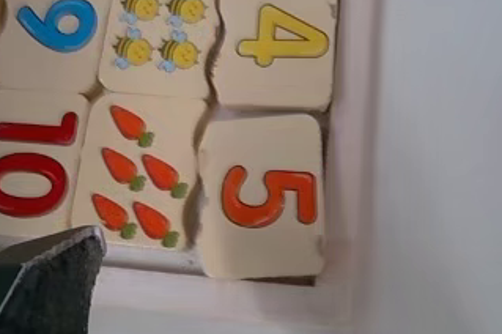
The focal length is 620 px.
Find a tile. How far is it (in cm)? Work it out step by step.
Location: (262, 163)
Endpoints: (261, 118), (261, 278)
Size in pixels = 278 − 118 = 160 px
Physical size ≈ 3.6 cm
Depth = focal length × physical size ÷ size in pixels = 620 × 3.6 ÷ 160 = 13.9 cm
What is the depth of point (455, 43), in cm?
14.2
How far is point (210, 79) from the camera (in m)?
0.147
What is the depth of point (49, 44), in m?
0.153
